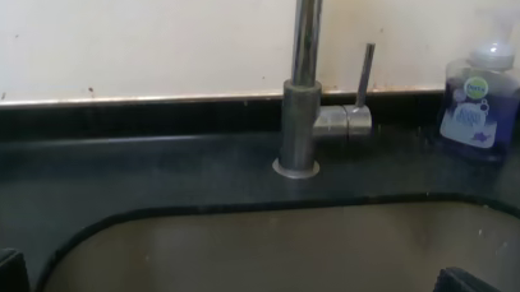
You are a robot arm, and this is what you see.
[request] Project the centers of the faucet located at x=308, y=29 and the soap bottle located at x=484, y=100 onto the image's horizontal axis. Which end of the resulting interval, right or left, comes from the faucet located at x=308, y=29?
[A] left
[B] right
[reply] A
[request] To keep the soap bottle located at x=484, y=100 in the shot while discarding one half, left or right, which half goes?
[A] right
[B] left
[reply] B
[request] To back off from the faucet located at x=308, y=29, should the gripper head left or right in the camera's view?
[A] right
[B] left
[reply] B
